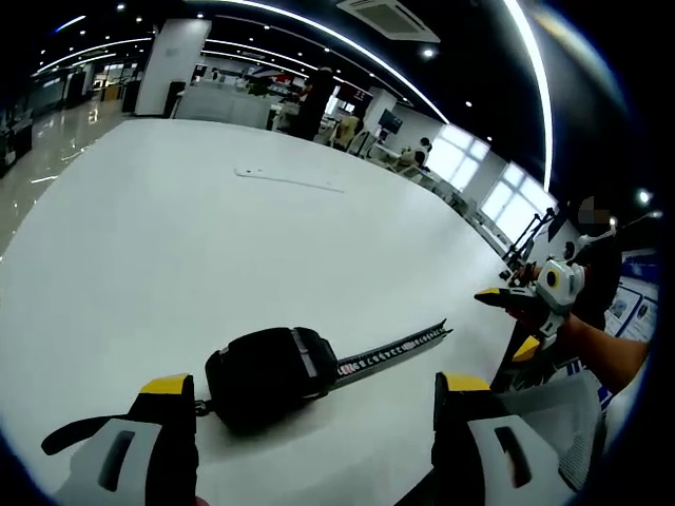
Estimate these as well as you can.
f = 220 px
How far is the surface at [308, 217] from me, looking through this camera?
Somewhere near 15.7 inches.

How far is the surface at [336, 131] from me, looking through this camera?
Somewhere near 127.9 inches.

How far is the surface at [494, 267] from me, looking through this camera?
Somewhere near 35.9 inches.

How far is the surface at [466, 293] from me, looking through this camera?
Somewhere near 18.9 inches.

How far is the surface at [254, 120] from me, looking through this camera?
Somewhere near 35.3 inches.

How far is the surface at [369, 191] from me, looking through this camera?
Somewhere near 28.1 inches.

